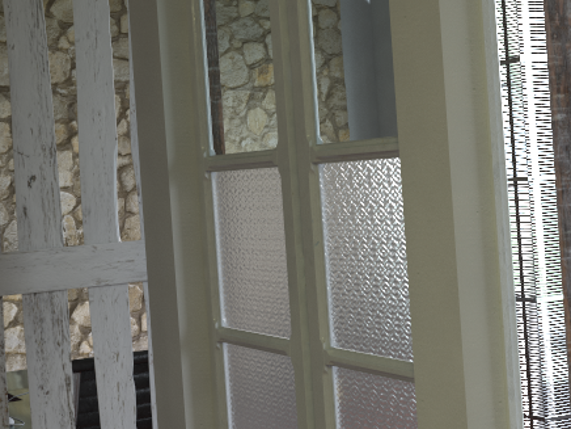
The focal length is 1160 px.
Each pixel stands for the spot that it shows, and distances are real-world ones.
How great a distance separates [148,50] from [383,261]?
3.25ft

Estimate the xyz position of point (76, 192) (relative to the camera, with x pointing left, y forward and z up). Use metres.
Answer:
(1.14, 6.26, 0.12)

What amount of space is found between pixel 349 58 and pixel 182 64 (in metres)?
0.70

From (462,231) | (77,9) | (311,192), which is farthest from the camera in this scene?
(77,9)

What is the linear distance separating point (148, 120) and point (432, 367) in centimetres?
124

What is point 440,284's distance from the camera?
202cm

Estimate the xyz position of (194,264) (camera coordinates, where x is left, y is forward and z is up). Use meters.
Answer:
(0.23, 2.96, -0.13)

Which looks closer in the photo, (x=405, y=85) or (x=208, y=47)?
(x=405, y=85)

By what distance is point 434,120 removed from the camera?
200 centimetres

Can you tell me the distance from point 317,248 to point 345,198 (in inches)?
5.9

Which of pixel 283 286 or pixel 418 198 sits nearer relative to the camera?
pixel 418 198

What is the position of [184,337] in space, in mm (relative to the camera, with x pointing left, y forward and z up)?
(258, 2945, -313)

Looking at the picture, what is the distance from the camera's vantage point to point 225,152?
9.36 feet

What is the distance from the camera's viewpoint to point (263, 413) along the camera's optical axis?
9.15ft

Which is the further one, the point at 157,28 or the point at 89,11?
the point at 89,11

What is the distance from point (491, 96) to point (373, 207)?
1.36 ft

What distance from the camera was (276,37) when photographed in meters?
2.58

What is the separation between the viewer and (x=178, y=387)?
2967 millimetres

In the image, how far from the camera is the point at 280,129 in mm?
2593

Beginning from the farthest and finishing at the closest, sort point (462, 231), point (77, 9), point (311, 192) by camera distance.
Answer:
point (77, 9)
point (311, 192)
point (462, 231)

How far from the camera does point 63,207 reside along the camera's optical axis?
20.4 feet

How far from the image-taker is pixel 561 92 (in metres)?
4.03

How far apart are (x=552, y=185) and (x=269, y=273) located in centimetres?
158
